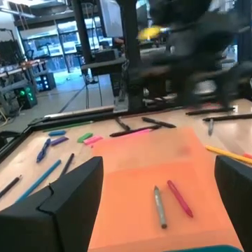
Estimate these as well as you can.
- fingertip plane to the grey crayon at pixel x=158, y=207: 179 millimeters
